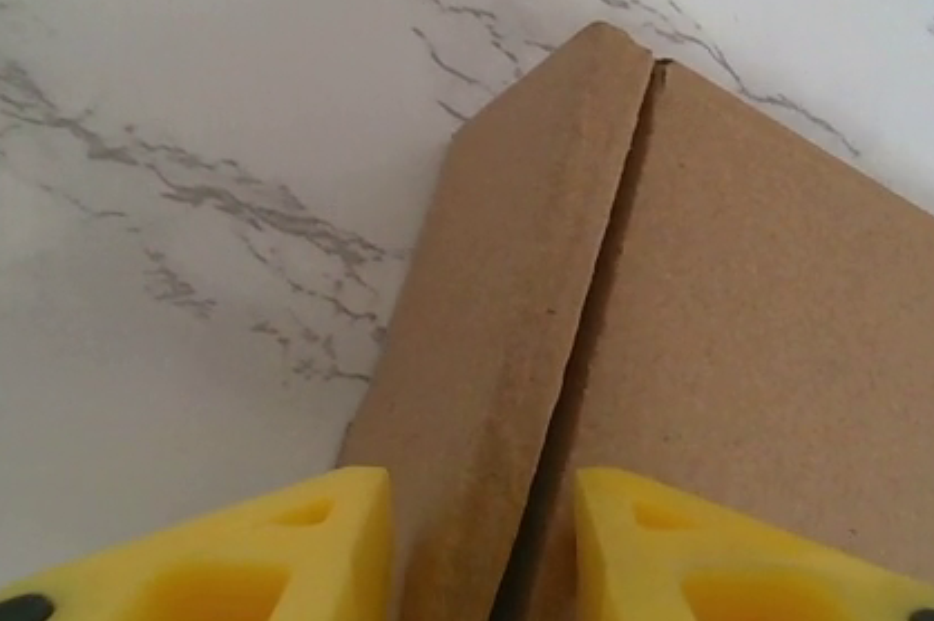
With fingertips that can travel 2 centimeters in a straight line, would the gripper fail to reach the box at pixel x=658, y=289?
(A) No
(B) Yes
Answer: (B)
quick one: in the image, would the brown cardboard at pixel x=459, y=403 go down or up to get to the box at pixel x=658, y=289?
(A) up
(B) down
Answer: (A)
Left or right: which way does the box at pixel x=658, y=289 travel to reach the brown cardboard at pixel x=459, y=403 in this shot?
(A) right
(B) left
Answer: (B)
